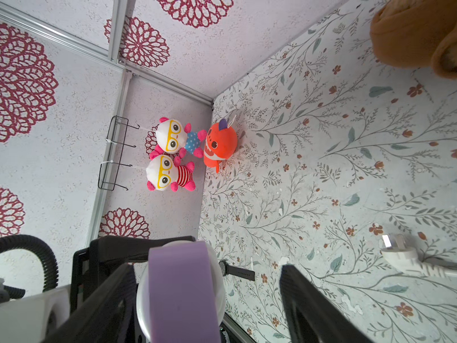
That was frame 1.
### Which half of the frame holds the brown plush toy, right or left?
Right

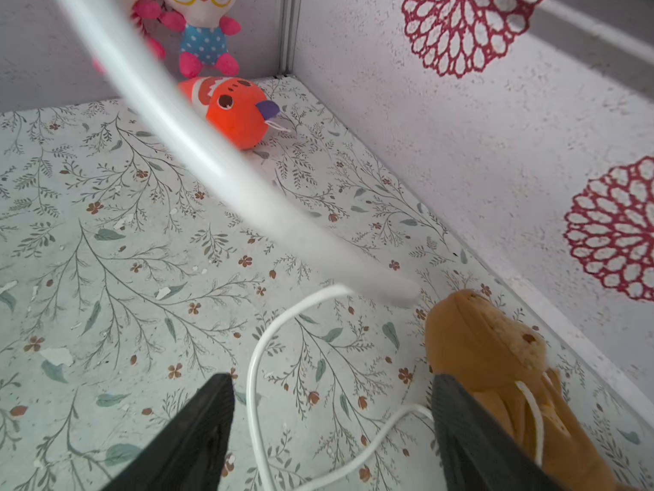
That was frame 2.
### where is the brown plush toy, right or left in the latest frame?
Right

